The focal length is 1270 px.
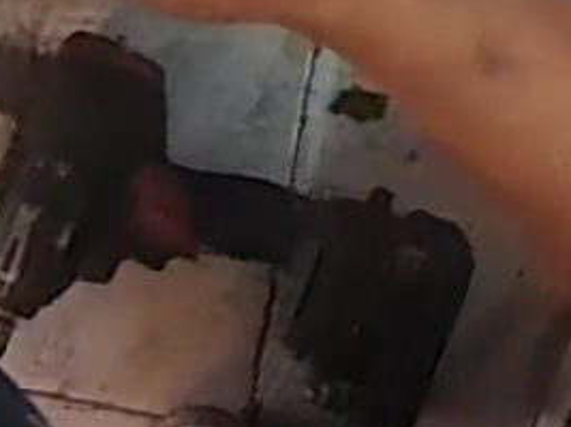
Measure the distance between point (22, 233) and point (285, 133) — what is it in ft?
0.53

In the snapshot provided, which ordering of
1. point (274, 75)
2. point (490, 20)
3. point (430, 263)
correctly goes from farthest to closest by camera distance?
point (274, 75)
point (430, 263)
point (490, 20)

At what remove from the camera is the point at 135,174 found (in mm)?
690

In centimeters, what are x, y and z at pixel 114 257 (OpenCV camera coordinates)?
(-9.5, 2.4, 71.0)

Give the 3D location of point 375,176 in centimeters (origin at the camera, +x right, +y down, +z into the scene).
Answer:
(5.1, -2.1, 72.7)

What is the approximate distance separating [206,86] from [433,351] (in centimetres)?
20.3

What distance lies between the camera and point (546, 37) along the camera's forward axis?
0.28 m

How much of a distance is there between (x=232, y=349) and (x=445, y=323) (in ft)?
0.44

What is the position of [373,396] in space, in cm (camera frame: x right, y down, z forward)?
(4.7, 9.8, 68.8)

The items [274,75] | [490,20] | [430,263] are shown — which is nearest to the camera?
[490,20]

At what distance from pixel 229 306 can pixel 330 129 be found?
118mm

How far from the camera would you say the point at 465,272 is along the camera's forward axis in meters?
0.68

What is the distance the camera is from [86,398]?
755 millimetres

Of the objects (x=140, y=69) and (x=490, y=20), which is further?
(x=140, y=69)

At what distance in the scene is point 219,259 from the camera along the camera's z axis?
72.2 cm

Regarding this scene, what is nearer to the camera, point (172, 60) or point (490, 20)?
point (490, 20)

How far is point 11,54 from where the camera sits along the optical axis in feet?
2.48

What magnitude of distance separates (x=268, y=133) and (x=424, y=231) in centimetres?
12.5

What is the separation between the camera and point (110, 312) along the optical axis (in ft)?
2.40

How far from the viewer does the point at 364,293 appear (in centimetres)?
67.2

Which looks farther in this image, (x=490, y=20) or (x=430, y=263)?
(x=430, y=263)

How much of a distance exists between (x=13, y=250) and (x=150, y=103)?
4.37 inches

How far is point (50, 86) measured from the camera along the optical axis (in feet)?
2.29
